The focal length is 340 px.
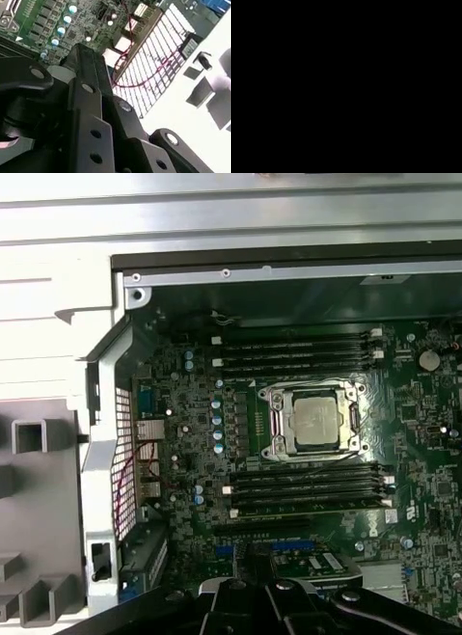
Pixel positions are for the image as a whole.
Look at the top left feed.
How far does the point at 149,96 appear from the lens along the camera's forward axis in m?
0.261

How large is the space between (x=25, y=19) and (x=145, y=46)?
12.7 centimetres

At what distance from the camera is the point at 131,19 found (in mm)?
344

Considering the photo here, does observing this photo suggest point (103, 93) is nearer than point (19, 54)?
Yes

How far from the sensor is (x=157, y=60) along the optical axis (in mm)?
289

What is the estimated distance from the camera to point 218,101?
1.435 feet

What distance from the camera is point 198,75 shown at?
0.224 m

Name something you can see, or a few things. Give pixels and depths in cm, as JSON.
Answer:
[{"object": "black linkage", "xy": [85, 165], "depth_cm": 8.0}]

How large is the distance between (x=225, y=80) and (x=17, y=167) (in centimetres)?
38.2

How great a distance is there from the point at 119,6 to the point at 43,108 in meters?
0.257

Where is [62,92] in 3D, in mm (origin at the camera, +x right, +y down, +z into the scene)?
(-19, 2, 120)

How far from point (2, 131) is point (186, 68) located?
143 millimetres

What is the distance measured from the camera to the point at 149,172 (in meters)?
0.092

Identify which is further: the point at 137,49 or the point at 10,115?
the point at 137,49

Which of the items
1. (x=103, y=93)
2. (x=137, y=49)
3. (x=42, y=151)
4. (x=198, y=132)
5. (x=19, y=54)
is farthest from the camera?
(x=198, y=132)

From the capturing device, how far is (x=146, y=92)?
0.890ft

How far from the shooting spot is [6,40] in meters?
0.353

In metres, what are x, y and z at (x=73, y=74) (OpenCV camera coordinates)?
(-0.017, -0.005, 0.137)
